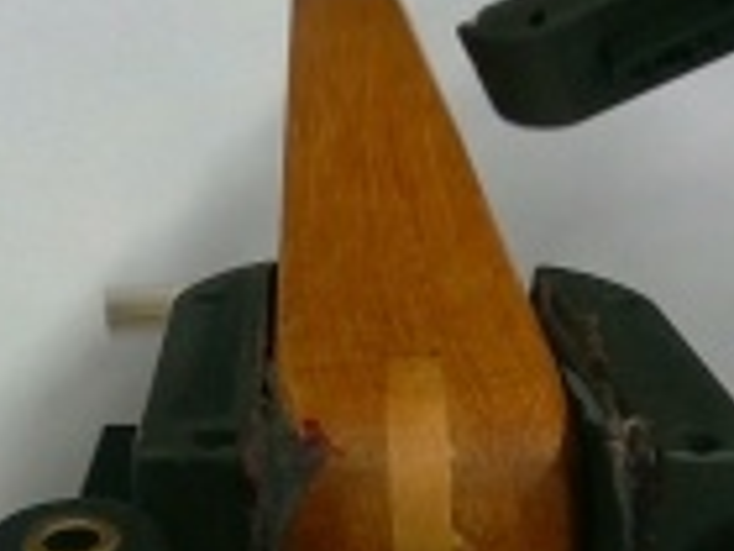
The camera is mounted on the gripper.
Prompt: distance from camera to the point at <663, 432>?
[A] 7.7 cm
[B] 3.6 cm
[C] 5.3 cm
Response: [A] 7.7 cm

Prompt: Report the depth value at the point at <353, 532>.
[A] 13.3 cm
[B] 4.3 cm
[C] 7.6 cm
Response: [C] 7.6 cm

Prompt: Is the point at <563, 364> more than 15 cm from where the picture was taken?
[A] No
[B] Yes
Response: [A] No

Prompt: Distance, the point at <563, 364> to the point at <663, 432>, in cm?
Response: 1.3 cm

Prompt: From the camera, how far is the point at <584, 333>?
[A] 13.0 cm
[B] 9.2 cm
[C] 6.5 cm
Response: [B] 9.2 cm

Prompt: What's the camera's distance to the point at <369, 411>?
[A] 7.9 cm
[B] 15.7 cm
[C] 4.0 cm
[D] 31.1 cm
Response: [A] 7.9 cm

